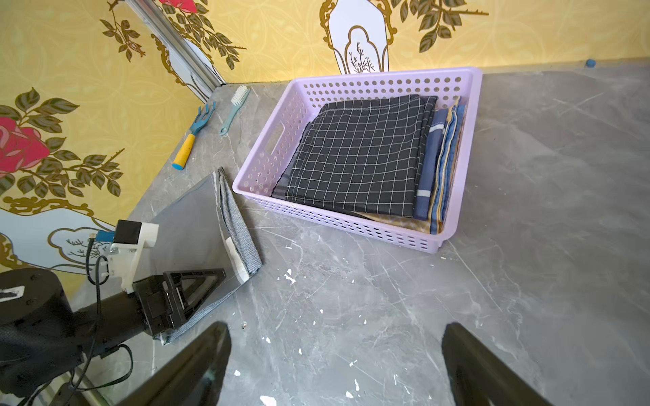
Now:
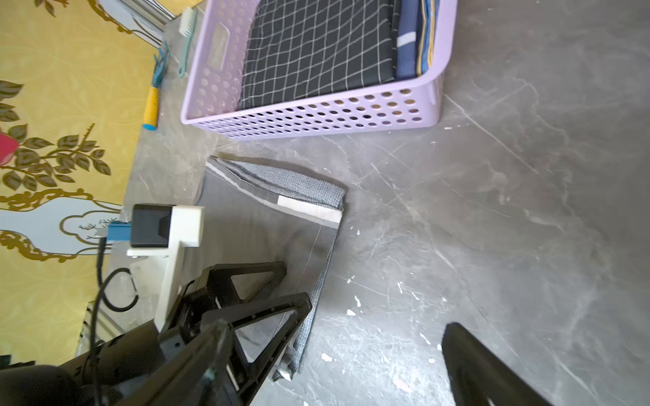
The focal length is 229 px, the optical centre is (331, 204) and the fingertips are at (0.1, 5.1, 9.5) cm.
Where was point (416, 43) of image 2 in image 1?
[430, 198]
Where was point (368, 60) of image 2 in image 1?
[396, 198]
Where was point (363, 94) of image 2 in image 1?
[394, 229]
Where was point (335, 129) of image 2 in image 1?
[359, 232]
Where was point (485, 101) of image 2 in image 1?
[470, 247]
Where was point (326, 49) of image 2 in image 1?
[364, 175]
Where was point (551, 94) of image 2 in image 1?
[511, 257]
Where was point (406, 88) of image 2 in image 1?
[425, 237]
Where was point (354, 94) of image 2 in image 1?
[388, 227]
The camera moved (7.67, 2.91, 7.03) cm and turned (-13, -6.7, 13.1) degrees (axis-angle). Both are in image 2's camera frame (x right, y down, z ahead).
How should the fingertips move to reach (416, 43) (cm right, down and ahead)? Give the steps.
Same point in image 1: (430, 198)
Lens distortion: small, but non-square pixels can throw off triangulation
Depth: about 20.8 cm
Right of the camera: about 7.7 cm
Down from the camera: about -13.7 cm
Offset = (right, down, depth) - fingertips = (7.7, -13.7, 20.8) - (0.1, 5.1, 9.5) = (7.6, -18.8, 11.3) cm
Between the fingers? no
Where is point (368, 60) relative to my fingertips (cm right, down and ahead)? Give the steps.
Same point in image 1: (396, 198)
Lens distortion: small, but non-square pixels can throw off triangulation
Depth: about 21.7 cm
Right of the camera: about 3.5 cm
Down from the camera: about -12.7 cm
Offset = (right, down, depth) - fingertips = (3.5, -12.7, 21.7) - (0.1, 5.1, 9.5) = (3.4, -17.8, 12.2) cm
Between the fingers? no
